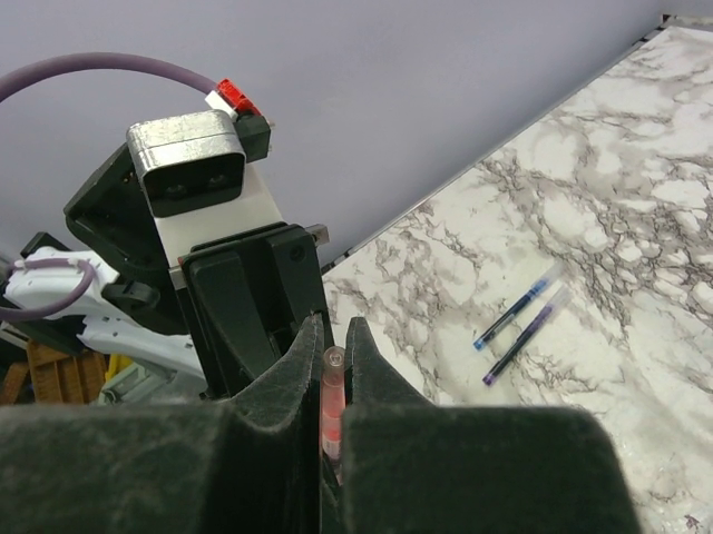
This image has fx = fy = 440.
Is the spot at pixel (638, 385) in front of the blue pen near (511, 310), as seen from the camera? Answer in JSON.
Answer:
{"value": true}
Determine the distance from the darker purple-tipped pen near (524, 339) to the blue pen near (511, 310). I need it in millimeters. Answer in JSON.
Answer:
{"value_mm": 40}
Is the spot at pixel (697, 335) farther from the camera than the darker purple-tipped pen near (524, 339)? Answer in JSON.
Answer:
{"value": false}
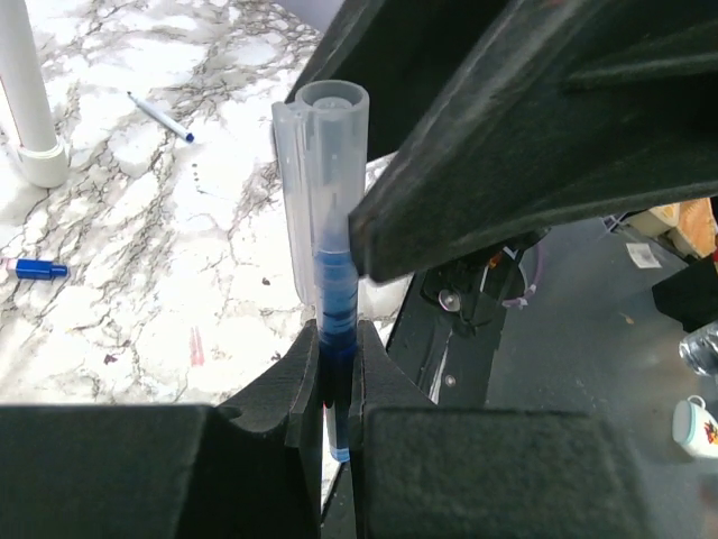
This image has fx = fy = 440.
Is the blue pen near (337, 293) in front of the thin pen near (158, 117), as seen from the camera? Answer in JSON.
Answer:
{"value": true}
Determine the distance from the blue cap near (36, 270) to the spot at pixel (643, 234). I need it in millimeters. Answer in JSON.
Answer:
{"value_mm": 893}
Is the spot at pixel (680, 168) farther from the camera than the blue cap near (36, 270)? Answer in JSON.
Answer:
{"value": false}
